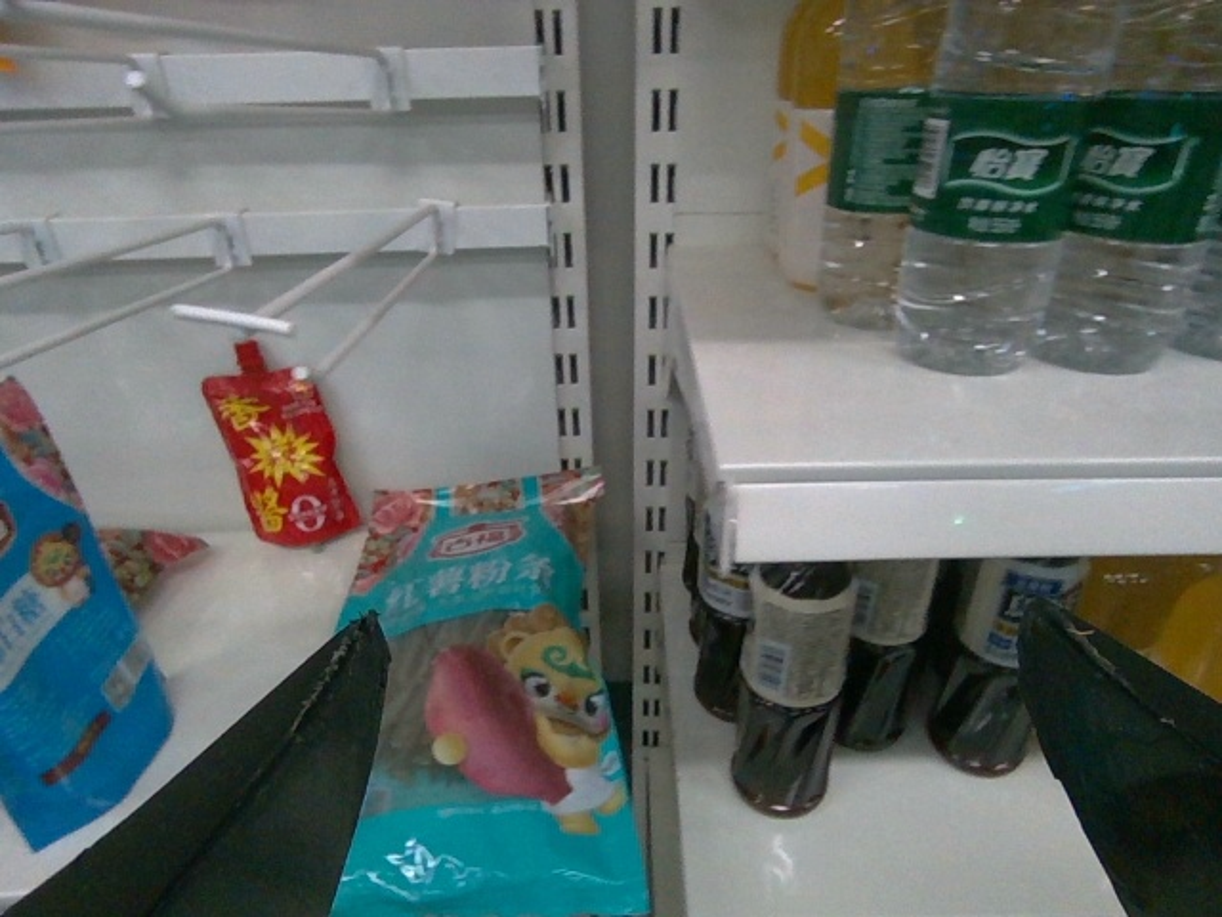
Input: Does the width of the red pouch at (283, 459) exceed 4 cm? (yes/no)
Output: yes
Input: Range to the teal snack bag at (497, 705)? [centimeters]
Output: 44.1 cm
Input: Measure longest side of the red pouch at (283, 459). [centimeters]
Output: 17.6 cm
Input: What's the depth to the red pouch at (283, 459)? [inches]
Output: 25.0 in
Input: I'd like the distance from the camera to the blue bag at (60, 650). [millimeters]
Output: 417 mm
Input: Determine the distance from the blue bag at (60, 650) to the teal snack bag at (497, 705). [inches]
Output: 9.5 in
